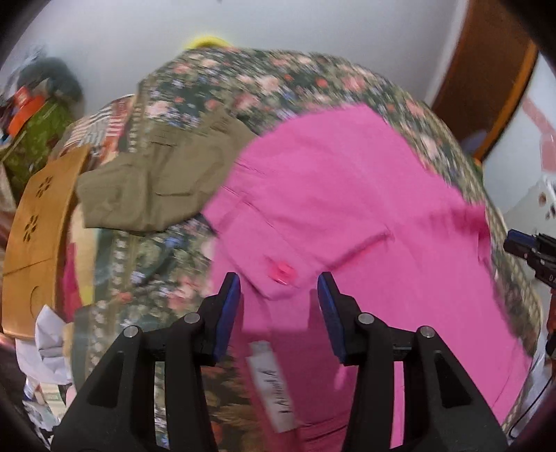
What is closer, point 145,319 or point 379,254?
point 379,254

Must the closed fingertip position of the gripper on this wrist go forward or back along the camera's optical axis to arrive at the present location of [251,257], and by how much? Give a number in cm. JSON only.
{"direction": "forward", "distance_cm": 2.7}

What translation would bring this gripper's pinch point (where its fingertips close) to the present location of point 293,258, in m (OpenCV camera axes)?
(0.011, -0.010, 0.025)

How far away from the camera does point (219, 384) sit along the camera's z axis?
11.6 cm

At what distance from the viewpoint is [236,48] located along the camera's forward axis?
46.4cm

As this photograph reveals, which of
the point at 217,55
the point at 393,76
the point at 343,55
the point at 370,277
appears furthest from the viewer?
the point at 393,76

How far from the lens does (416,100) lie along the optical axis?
383mm

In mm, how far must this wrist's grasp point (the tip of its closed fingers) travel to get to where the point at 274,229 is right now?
52

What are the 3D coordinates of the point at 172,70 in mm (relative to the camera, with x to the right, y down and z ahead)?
(-271, -389, 386)

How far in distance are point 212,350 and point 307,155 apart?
202 mm

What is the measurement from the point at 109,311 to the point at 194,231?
15.6 centimetres

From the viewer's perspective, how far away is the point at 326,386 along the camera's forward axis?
0.106 m

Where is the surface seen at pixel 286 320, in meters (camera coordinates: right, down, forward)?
(0.005, 0.065, 0.132)

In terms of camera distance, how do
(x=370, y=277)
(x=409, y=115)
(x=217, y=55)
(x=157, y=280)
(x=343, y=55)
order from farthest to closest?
(x=343, y=55) → (x=217, y=55) → (x=409, y=115) → (x=157, y=280) → (x=370, y=277)

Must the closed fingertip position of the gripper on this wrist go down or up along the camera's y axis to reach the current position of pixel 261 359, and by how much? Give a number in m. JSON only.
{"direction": "down", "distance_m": 0.056}

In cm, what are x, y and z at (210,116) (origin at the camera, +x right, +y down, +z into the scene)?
(-12.4, -19.2, 33.7)

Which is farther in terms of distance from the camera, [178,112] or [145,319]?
[178,112]

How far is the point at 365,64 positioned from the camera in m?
1.217

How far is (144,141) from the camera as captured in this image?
322 millimetres

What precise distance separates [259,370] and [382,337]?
9.6cm

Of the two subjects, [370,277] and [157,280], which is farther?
[157,280]

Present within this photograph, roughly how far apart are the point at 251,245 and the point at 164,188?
208 millimetres

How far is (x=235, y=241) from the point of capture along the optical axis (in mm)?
172

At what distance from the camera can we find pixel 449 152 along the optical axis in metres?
0.315

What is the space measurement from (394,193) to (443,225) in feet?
0.229

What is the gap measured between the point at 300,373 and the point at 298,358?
1.1cm

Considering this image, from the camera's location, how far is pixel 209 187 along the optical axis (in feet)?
0.884
